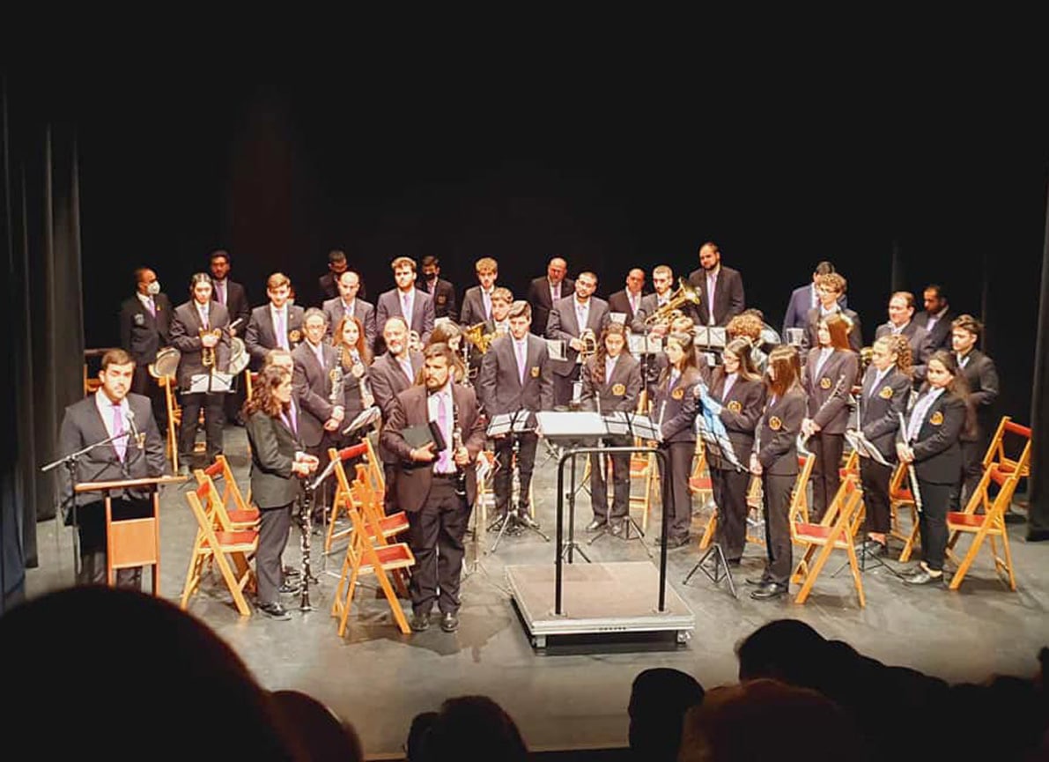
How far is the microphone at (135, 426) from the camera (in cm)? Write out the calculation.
Edges: (129, 405), (142, 449)
Physical span parallel to the image plane ≈ 27.9 cm
Span in pixels = √((142 - 129)² + (449 - 405)²) = 46 px
Focal length ≈ 1190 px
Distance = focal length × physical span / span in pixels = 1190 × 27.9 / 46 = 721.8 cm
